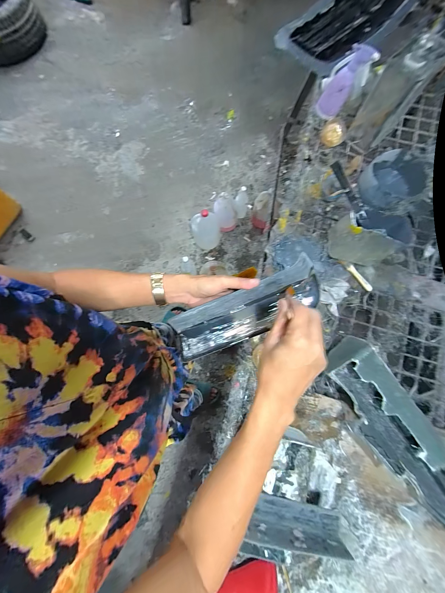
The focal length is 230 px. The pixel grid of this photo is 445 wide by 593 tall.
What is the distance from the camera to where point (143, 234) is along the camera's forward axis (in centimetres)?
147.8

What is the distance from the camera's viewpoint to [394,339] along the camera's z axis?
702mm

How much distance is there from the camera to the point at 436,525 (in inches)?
23.10

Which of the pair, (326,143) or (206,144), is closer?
(326,143)

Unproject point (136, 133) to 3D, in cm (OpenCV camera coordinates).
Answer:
(-62.1, -117.6, 164.5)

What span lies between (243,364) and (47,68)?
252.4 cm

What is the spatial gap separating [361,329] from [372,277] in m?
0.169

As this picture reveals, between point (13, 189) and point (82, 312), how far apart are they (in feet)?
6.049

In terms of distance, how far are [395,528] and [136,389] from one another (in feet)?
2.560

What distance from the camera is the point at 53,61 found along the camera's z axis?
5.557 feet

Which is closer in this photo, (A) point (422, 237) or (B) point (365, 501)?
(B) point (365, 501)

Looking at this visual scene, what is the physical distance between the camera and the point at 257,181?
5.245ft

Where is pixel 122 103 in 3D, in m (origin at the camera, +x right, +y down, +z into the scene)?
(-0.725, -1.396, 1.650)

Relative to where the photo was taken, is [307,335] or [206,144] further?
[206,144]

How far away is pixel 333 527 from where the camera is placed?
50.1cm

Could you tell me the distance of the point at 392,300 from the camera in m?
0.720

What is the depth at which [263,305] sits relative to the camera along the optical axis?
1.299 feet

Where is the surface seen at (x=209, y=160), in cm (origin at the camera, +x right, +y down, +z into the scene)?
(-9.4, -97.7, 163.3)

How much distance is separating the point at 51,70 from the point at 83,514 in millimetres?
2635

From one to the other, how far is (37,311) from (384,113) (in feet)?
3.493

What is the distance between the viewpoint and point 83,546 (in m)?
0.181

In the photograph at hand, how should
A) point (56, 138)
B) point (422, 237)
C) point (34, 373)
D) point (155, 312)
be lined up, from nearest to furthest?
point (34, 373) → point (422, 237) → point (155, 312) → point (56, 138)

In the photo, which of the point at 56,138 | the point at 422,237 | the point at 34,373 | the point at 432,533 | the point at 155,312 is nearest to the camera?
the point at 34,373
